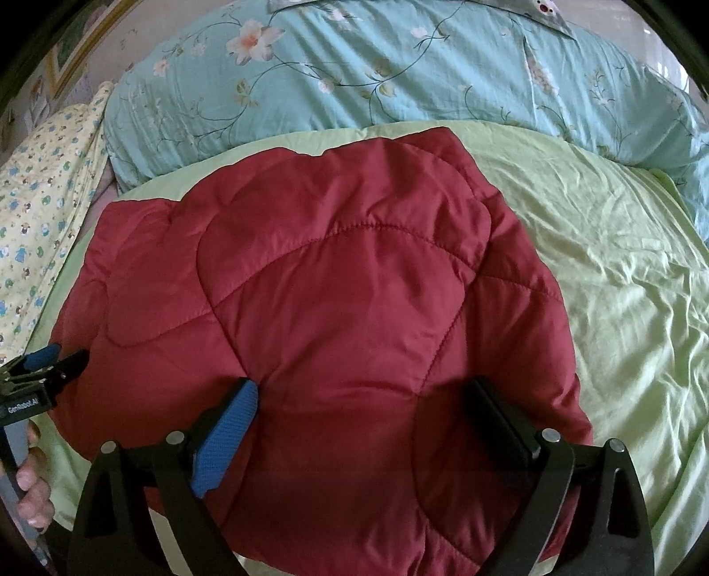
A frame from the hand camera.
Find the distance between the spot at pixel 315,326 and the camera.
I'd estimate 11.0 centimeters.
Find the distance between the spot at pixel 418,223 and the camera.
I'd estimate 13.3 centimeters.
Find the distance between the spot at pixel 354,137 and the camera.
I'd estimate 42.7 centimeters.
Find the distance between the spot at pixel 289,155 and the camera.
I'd estimate 21.0 centimeters.
